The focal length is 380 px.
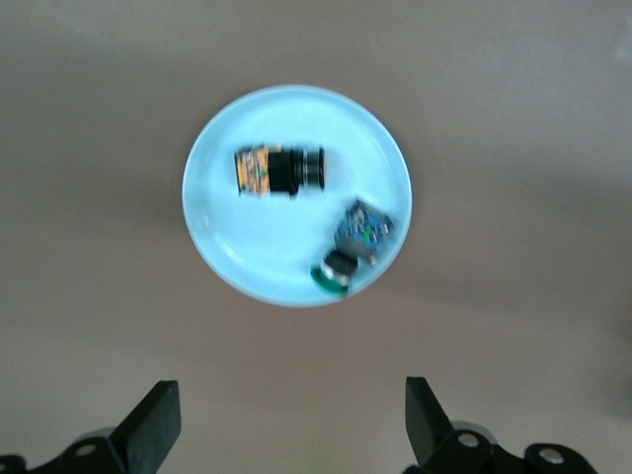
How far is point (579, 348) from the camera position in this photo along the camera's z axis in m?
0.39

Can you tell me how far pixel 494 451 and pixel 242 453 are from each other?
1.433 ft

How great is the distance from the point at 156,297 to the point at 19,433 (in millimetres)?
273

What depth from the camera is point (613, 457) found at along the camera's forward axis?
0.45 meters

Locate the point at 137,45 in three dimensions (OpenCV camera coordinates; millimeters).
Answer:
(-134, -145, 281)

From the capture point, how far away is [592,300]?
36.6cm

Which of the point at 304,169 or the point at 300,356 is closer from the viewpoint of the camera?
the point at 304,169

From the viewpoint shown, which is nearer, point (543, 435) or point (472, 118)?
point (472, 118)

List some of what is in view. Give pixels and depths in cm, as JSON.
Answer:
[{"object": "pale blue round plate", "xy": [223, 238], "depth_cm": 34.2}, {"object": "tiny black orange-capped switch", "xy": [279, 171], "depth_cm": 28.7}]

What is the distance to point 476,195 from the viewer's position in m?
0.33

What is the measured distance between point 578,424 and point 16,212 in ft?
2.03

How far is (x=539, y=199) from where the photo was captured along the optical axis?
325 millimetres

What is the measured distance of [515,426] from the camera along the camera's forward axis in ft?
1.43

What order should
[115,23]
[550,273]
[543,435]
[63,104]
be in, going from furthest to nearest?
[543,435], [550,273], [63,104], [115,23]

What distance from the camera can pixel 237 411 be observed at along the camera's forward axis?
1.415 feet

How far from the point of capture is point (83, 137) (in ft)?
1.01

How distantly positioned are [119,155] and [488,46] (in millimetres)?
299

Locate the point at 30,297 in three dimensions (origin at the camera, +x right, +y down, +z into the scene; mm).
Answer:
(-284, 55, 373)
